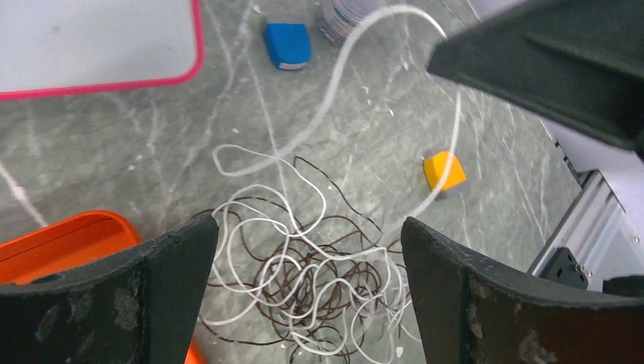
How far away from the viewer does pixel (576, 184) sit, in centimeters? 52.7 centimeters
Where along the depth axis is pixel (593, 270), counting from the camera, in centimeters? 49.1 centimeters
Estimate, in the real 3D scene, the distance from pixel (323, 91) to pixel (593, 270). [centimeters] 49.1 centimeters
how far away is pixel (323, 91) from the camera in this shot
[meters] 0.358 meters
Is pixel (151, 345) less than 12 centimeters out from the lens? yes
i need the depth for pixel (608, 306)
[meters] 0.043 meters
